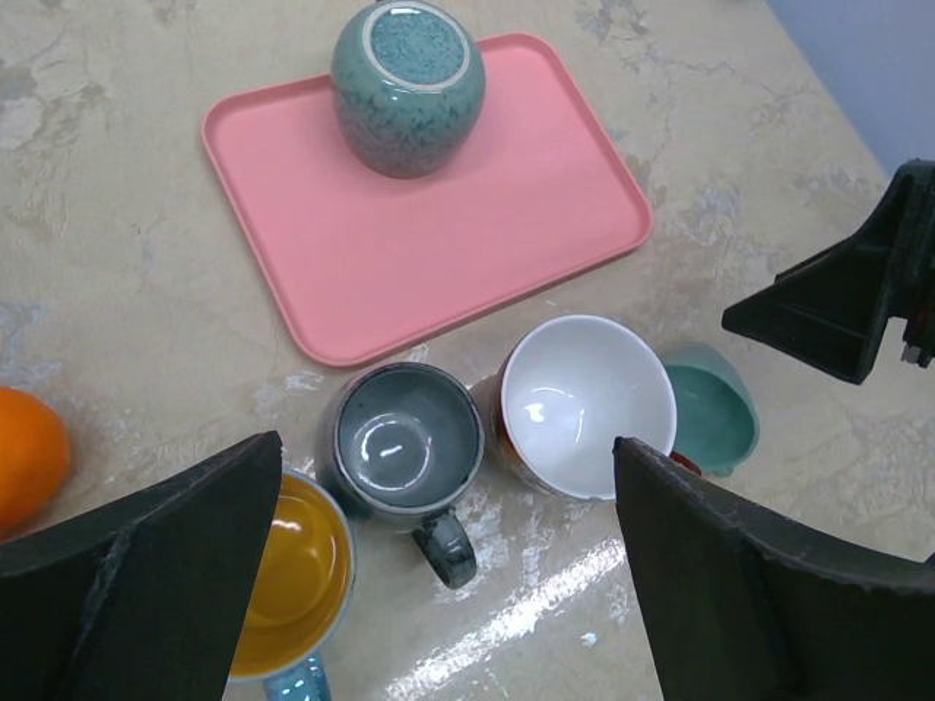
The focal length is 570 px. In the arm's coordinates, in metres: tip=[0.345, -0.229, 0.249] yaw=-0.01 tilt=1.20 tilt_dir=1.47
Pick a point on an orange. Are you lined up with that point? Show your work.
Orange: at (34, 437)
Going straight down, the gripper lands at: (391, 501)
Gap right in the image ≈ -0.175 m
Gap up in the image ≈ 0.029 m
Image right, in the arm's axes = (cos(yaw), sin(yaw)) = (cos(-0.01), sin(-0.01)) = (1.000, -0.010)
Image up, in the arm's axes = (-sin(yaw), cos(yaw)) = (0.010, 1.000)
Move = gap right * image right + gap up * image up = -0.175 * (1.000, -0.010) + 0.029 * (0.010, 1.000) = (-0.175, 0.031) m
Goal = tip + move = (0.345, -0.229) + (-0.175, 0.031) = (0.170, -0.198) m
Distance to move = sqrt((-0.175)^2 + 0.031^2) = 0.178 m
Lined up (within 0.02 m)? 0.178 >= 0.02, so no
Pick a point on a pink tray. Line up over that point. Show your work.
Pink tray: at (374, 262)
Going straight down, the gripper lands at: (391, 501)
Gap right in the image ≈ -0.013 m
Gap up in the image ≈ 0.174 m
Image right, in the arm's axes = (cos(yaw), sin(yaw)) = (cos(-0.01), sin(-0.01)) = (1.000, -0.010)
Image up, in the arm's axes = (-sin(yaw), cos(yaw)) = (0.010, 1.000)
Move = gap right * image right + gap up * image up = -0.013 * (1.000, -0.010) + 0.174 * (0.010, 1.000) = (-0.011, 0.174) m
Goal = tip + move = (0.345, -0.229) + (-0.011, 0.174) = (0.334, -0.055) m
Distance to move = sqrt((-0.011)^2 + 0.174^2) = 0.174 m
Lined up already (within 0.02 m)? 0.174 >= 0.02, so no
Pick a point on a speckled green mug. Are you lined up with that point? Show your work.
Speckled green mug: at (406, 66)
Going straight down, the gripper lands at: (391, 501)
Gap right in the image ≈ -0.005 m (as if seen from straight overhead; perspective puts the point's pixel right of the landing spot)
Gap up in the image ≈ 0.271 m
Image right, in the arm's axes = (cos(yaw), sin(yaw)) = (cos(-0.01), sin(-0.01)) = (1.000, -0.010)
Image up, in the arm's axes = (-sin(yaw), cos(yaw)) = (0.010, 1.000)
Move = gap right * image right + gap up * image up = -0.005 * (1.000, -0.010) + 0.271 * (0.010, 1.000) = (-0.002, 0.271) m
Goal = tip + move = (0.345, -0.229) + (-0.002, 0.271) = (0.343, 0.042) m
Distance to move = sqrt((-0.002)^2 + 0.271^2) = 0.271 m
Lined up (within 0.02 m)? 0.271 >= 0.02, so no
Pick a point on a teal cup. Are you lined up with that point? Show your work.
Teal cup: at (719, 424)
Going straight down, the gripper lands at: (391, 501)
Gap right in the image ≈ 0.232 m
Gap up in the image ≈ 0.062 m
Image right, in the arm's axes = (cos(yaw), sin(yaw)) = (cos(-0.01), sin(-0.01)) = (1.000, -0.010)
Image up, in the arm's axes = (-sin(yaw), cos(yaw)) = (0.010, 1.000)
Move = gap right * image right + gap up * image up = 0.232 * (1.000, -0.010) + 0.062 * (0.010, 1.000) = (0.233, 0.060) m
Goal = tip + move = (0.345, -0.229) + (0.233, 0.060) = (0.578, -0.169) m
Distance to move = sqrt(0.233^2 + 0.060^2) = 0.241 m
Lined up (within 0.02 m)? 0.241 >= 0.02, so no
